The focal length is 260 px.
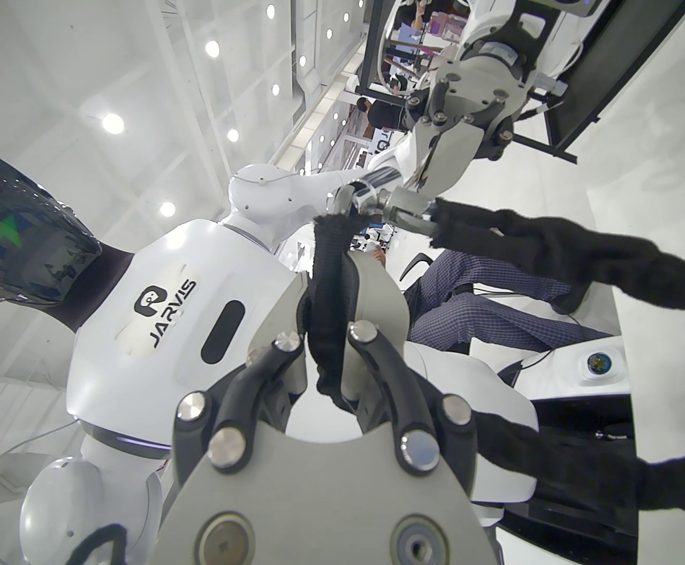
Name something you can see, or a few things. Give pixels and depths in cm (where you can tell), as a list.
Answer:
- shiny silver cylinder (370, 193): 11.5 cm
- black fabric-covered cable (561, 252)

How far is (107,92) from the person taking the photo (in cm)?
287.3

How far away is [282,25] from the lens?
16.015 ft

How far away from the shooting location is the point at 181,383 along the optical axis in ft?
0.79

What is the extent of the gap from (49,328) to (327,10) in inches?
337.18

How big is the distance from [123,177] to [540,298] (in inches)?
182.30

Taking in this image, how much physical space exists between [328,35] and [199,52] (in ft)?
14.15

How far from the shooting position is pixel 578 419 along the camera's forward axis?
0.56 metres

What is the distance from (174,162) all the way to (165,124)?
1.722ft

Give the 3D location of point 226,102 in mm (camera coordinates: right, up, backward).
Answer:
(-1824, 3073, -4446)

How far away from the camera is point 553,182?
4.736ft

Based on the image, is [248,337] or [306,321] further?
[248,337]

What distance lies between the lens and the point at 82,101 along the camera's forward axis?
2695mm

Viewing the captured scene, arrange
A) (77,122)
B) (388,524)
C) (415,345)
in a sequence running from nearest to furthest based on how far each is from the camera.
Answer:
(388,524) < (415,345) < (77,122)

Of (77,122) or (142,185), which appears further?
(142,185)

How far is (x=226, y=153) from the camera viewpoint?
16.511 ft

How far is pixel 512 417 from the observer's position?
1.136ft

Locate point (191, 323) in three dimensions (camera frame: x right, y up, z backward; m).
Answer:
(-0.137, -0.048, -0.254)
